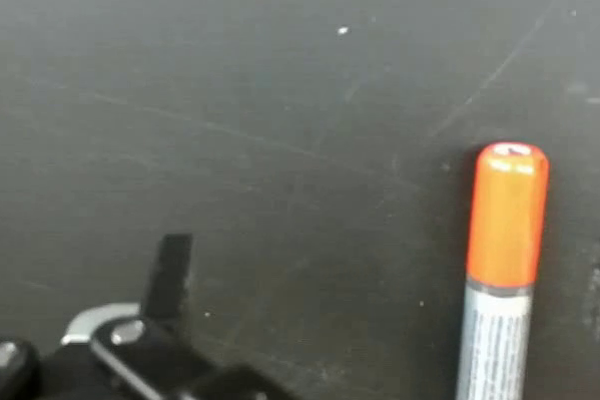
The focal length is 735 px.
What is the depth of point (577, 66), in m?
0.197
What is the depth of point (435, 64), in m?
0.200
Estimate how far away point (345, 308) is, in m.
0.224
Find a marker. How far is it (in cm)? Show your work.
Pixel: (501, 292)
Edges: (465, 280), (533, 287)
Size in pixels = sqrt((533 - 465)^2 + (287 - 280)^2) = 68 px
True size: about 1.7 cm
Depth = focal length * true size / size in pixels = 735 * 1.7 / 68 = 18.4 cm
